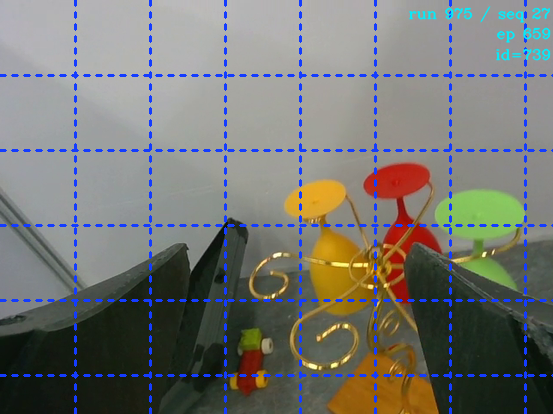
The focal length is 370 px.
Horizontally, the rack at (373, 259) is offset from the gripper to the right.
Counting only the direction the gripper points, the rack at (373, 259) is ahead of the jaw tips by 10.6 centimetres.
